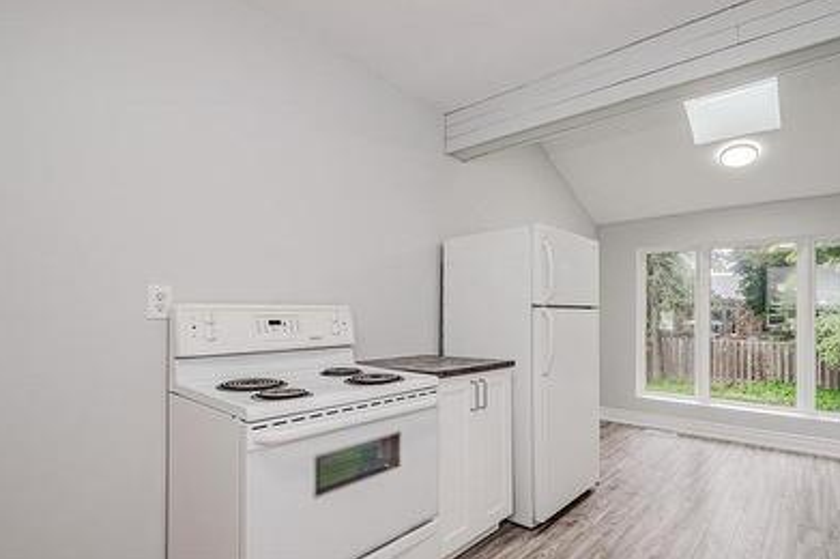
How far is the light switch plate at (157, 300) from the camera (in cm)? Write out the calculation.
Edges: (158, 284), (158, 319)
Real size ≈ 13.0 cm
Size in pixels = 319 − 284 = 35 px
Focal length ≈ 460 px
Distance from the camera = focal length × real size / size in pixels = 460 × 13.0 / 35 = 170.9 cm
